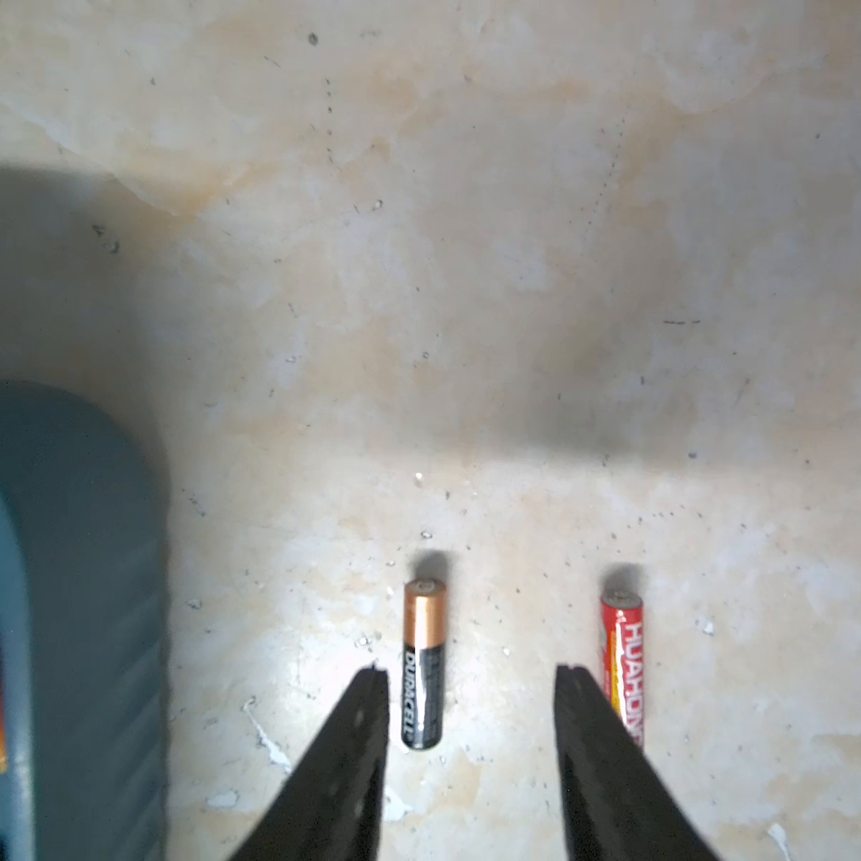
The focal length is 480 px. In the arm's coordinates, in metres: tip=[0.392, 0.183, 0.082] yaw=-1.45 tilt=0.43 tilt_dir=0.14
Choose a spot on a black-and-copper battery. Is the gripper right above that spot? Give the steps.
Black-and-copper battery: pixel (422, 665)
Where the gripper would land: (464, 579)
Error right in the image ≈ -0.014 m
Error up in the image ≈ -0.022 m
Image right, in the arm's axes = (cos(yaw), sin(yaw)) = (cos(-1.45), sin(-1.45)) = (0.121, -0.993)
Image up, in the arm's axes = (-sin(yaw), cos(yaw)) = (0.993, 0.121)
Move = error right * image right + error up * image up = -0.014 * (0.121, -0.993) + (-0.022) * (0.993, 0.121) = (-0.024, 0.011) m
Target = tip + move = (0.392, 0.183) + (-0.024, 0.011) = (0.368, 0.194) m
Length of the move = sqrt((-0.024)^2 + 0.011^2) = 0.026 m
Lined up (within 0.02 m)? 0.026 >= 0.02, so no
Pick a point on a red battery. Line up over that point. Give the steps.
Red battery: pixel (624, 647)
Where the gripper would land: (464, 579)
Error right in the image ≈ 0.049 m
Error up in the image ≈ -0.016 m
Image right, in the arm's axes = (cos(yaw), sin(yaw)) = (cos(-1.45), sin(-1.45)) = (0.121, -0.993)
Image up, in the arm's axes = (-sin(yaw), cos(yaw)) = (0.993, 0.121)
Move = error right * image right + error up * image up = 0.049 * (0.121, -0.993) + (-0.016) * (0.993, 0.121) = (-0.010, -0.051) m
Target = tip + move = (0.392, 0.183) + (-0.010, -0.051) = (0.382, 0.132) m
Length of the move = sqrt((-0.010)^2 + (-0.051)^2) = 0.052 m
Already lined up (within 0.02 m)? 0.052 >= 0.02, so no
